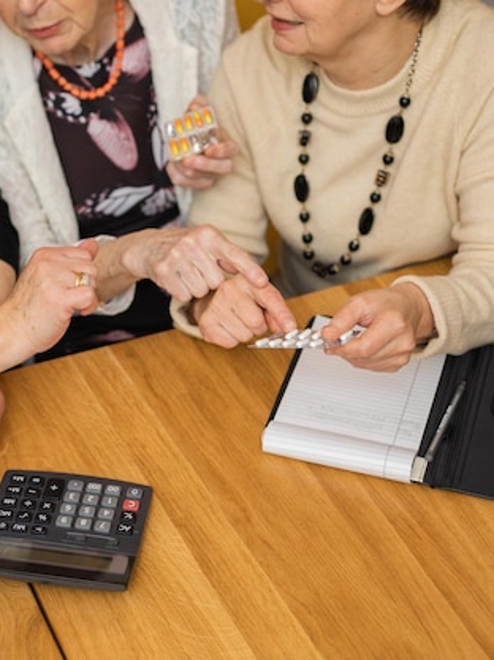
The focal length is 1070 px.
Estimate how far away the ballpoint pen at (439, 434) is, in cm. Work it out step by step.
Edges: (461, 381), (413, 482)
Physical span across the view ≈ 12.9 cm
Span in pixels = √((461 − 413)² + (482 − 381)²) = 112 px
Distance from the camera = focal length × physical span / span in pixels = 1070 × 12.9 / 112 = 123.2 cm
